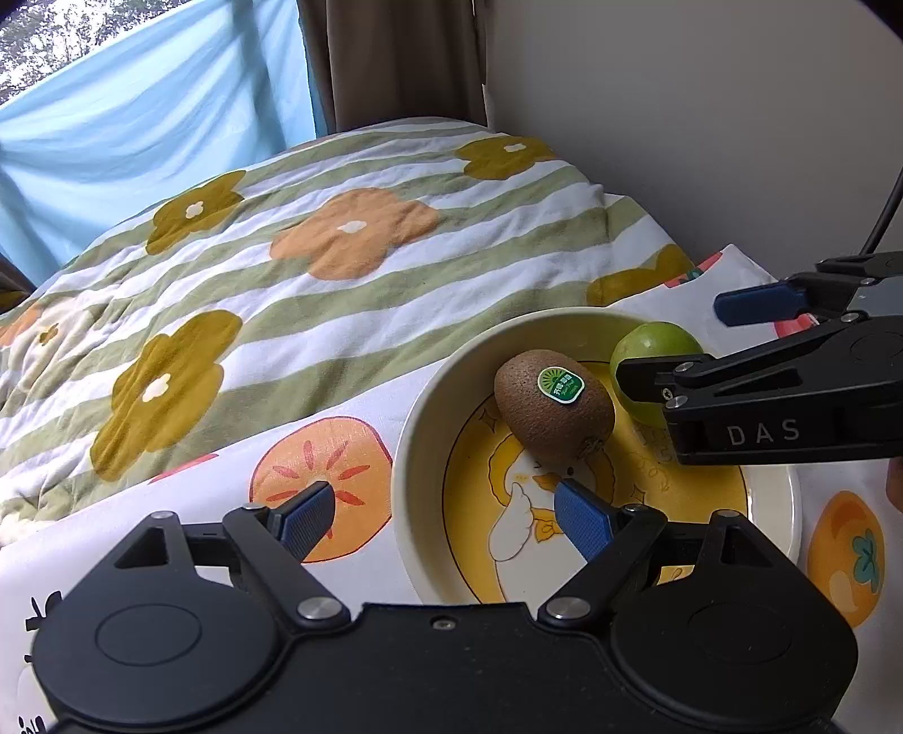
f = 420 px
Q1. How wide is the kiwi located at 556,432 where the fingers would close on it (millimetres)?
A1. My estimate is 47 millimetres.

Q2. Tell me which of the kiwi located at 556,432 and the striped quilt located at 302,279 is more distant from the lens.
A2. The striped quilt is the more distant one.

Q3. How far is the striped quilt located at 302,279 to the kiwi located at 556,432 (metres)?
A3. It's about 0.530 metres.

